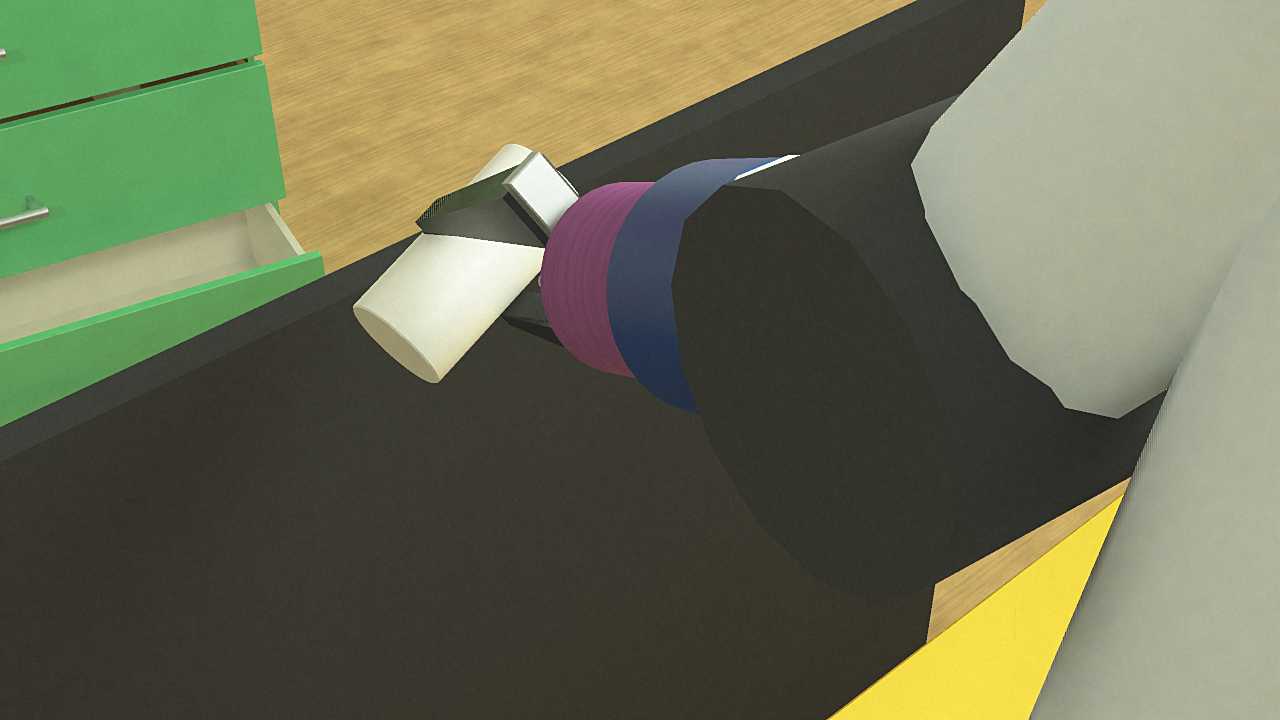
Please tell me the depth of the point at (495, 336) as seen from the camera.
0.836 m
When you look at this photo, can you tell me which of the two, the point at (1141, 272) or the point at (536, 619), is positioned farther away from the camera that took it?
the point at (536, 619)
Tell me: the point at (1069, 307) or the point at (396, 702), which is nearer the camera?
the point at (1069, 307)
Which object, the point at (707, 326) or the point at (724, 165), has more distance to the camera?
the point at (724, 165)
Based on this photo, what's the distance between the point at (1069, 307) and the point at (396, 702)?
0.691 m
